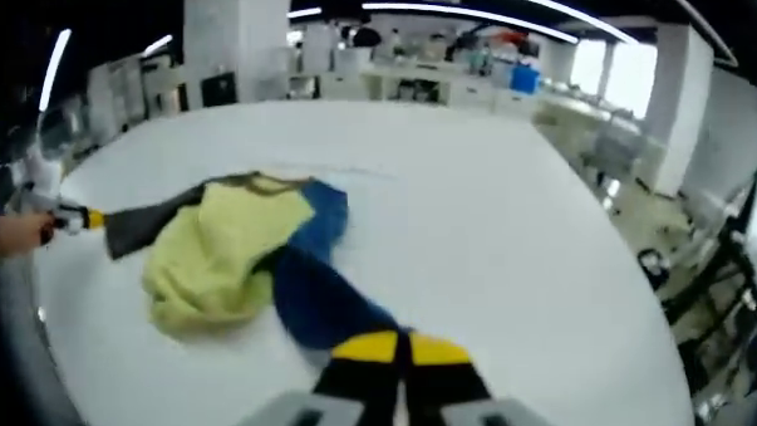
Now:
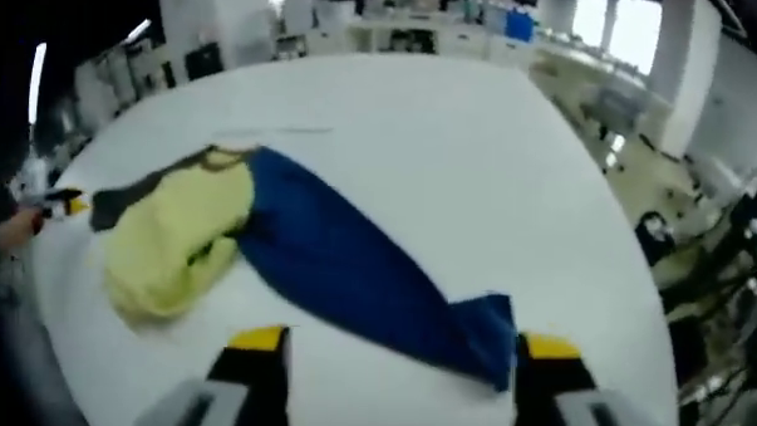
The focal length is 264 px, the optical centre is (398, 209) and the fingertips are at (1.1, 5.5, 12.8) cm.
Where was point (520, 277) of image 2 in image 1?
[543, 310]
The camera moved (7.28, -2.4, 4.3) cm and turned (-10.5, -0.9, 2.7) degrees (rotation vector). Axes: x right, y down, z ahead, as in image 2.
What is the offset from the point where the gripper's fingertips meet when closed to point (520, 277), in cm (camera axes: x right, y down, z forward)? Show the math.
Match in image 1: (543, 310)
Lens distortion: too large to triangulate
Depth ≈ 22.1 cm
Right of the camera ≈ 11.3 cm
Down from the camera ≈ 6.2 cm
Offset = (right, down, depth) - fingertips = (11.3, 6.2, 22.1) - (1.1, 5.5, 12.8) = (10.2, 0.7, 9.3) cm
If I closed now, would that point be between the fingertips? no
